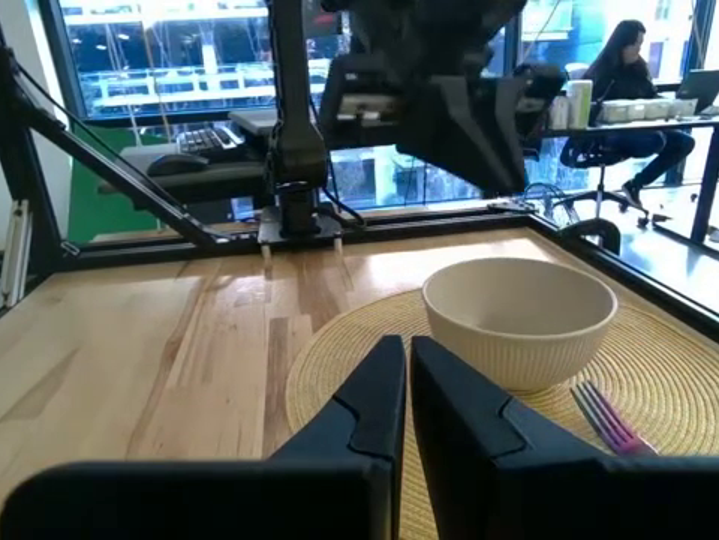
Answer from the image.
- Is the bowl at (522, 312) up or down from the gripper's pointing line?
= down
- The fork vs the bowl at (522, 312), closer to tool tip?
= fork
